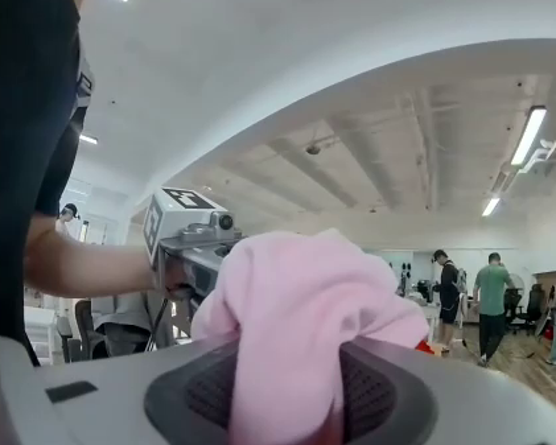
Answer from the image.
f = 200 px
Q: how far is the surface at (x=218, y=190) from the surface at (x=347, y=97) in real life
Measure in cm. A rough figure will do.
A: 509 cm
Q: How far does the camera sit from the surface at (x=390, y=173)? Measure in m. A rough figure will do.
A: 3.89 m
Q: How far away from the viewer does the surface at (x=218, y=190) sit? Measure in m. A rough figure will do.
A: 5.61 m
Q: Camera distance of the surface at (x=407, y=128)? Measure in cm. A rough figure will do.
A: 258 cm
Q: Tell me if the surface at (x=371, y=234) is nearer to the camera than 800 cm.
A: Yes
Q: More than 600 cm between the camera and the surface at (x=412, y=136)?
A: No
